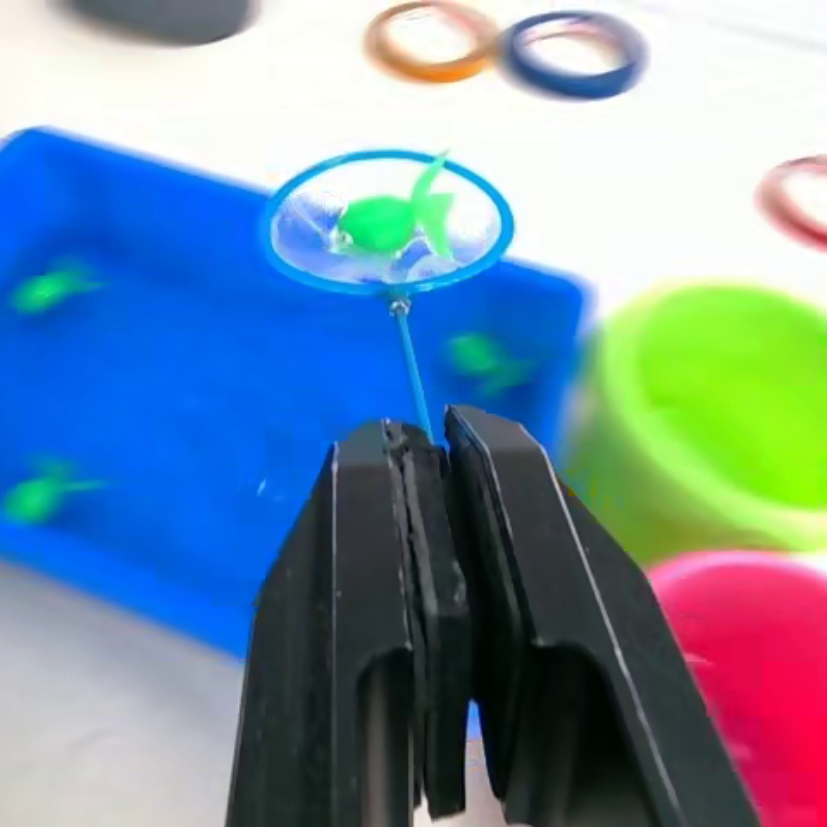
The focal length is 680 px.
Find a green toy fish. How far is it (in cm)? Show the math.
Pixel: (378, 224)
Endpoints: (351, 202), (451, 205)
Size in the image = √((451 - 351)² + (205 - 202)²) = 100 px
True size ≈ 3.2 cm
Distance = focal length × true size / size in the image = 680 × 3.2 / 100 = 21.8 cm
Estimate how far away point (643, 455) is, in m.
0.23
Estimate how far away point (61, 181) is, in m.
0.34
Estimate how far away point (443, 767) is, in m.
0.07
